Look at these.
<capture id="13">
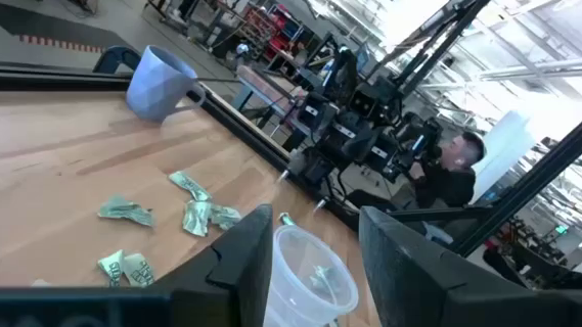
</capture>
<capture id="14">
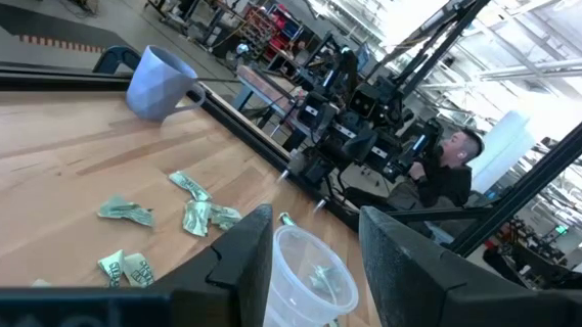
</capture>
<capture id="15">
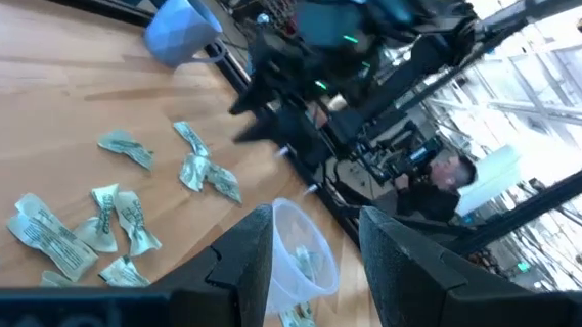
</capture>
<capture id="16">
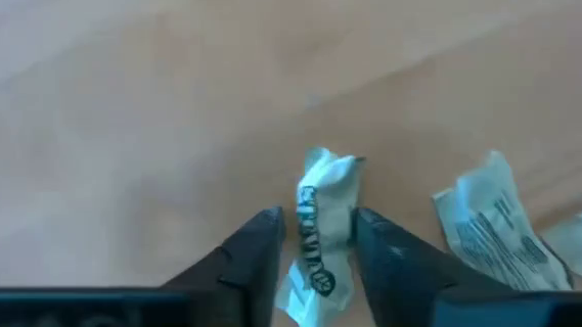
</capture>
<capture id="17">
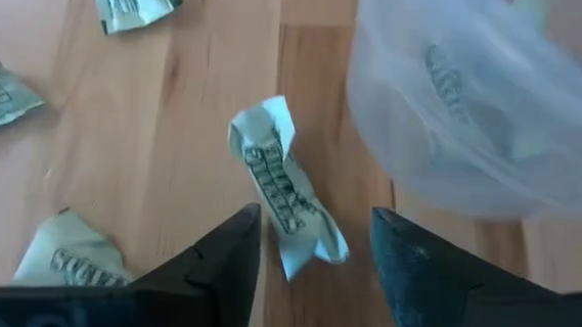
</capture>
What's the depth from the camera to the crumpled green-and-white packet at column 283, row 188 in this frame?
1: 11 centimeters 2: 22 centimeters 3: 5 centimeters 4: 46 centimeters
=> 1: 11 centimeters
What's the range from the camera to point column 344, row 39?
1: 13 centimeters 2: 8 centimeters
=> 1: 13 centimeters
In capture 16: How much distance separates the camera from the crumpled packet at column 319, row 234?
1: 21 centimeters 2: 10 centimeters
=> 2: 10 centimeters
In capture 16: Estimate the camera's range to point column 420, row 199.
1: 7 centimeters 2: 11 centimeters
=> 2: 11 centimeters
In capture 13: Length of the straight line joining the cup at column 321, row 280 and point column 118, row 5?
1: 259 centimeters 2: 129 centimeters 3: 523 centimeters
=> 3: 523 centimeters
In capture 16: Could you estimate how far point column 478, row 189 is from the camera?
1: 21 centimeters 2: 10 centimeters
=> 2: 10 centimeters
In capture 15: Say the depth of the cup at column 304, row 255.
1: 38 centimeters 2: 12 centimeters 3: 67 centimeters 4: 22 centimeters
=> 1: 38 centimeters
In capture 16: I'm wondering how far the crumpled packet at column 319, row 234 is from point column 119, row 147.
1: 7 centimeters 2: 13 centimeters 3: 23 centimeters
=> 1: 7 centimeters
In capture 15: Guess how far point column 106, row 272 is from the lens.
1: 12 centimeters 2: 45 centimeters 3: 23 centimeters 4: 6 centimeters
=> 3: 23 centimeters
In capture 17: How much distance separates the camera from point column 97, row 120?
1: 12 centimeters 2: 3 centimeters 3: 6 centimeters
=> 1: 12 centimeters
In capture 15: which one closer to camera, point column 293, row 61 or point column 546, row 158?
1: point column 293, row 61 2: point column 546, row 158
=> 1: point column 293, row 61
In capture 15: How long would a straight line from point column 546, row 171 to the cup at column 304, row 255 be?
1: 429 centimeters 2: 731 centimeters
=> 1: 429 centimeters
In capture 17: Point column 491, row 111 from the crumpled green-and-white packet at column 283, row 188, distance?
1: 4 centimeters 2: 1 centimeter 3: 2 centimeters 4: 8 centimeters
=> 4: 8 centimeters
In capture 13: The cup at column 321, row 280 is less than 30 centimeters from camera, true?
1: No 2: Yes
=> 1: No
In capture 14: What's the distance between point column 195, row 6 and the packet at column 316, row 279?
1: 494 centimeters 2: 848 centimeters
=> 1: 494 centimeters
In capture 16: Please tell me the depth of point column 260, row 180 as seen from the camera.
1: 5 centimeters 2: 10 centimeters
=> 2: 10 centimeters
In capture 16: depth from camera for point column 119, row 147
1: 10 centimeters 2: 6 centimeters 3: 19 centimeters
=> 1: 10 centimeters
